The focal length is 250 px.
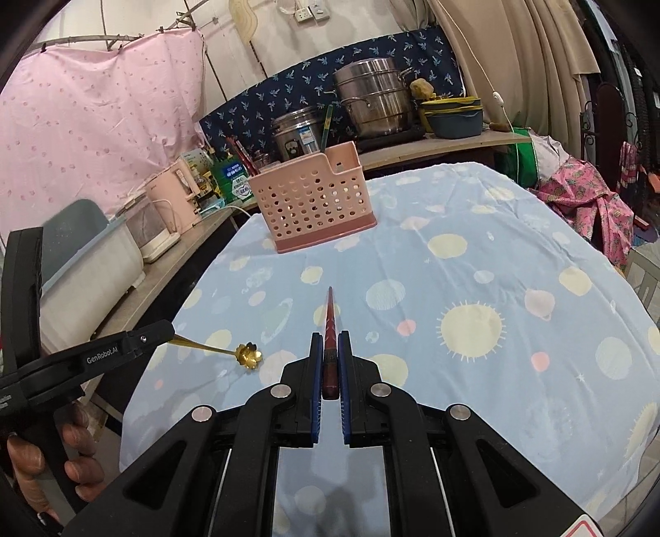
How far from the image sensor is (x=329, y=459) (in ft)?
0.519

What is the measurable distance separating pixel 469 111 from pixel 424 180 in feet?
1.395

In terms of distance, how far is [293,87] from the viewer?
1.035 metres

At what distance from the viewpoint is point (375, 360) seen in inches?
8.71

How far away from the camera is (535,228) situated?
273 mm

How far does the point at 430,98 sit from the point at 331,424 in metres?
1.179

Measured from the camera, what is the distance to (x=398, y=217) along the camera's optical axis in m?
0.418

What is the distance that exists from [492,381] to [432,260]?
0.173m

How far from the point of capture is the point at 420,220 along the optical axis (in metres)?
0.386

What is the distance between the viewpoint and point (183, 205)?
30.72 inches

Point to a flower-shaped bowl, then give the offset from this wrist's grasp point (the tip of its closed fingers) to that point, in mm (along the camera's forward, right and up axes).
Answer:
(247, 354), offset (124, -91, -45)

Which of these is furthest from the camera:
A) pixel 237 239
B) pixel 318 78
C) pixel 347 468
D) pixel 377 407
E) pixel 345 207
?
pixel 318 78

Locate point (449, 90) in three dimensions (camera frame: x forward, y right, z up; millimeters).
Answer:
(863, 549, 875)

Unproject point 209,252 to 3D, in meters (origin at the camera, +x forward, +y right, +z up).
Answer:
(0.813, -0.424, 0.088)

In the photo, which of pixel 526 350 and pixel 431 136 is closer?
pixel 526 350

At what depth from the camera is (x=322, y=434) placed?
0.580 ft

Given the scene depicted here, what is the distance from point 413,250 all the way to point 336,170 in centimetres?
20.9

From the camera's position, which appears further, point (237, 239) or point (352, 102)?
point (352, 102)

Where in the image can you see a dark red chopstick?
[330,320]
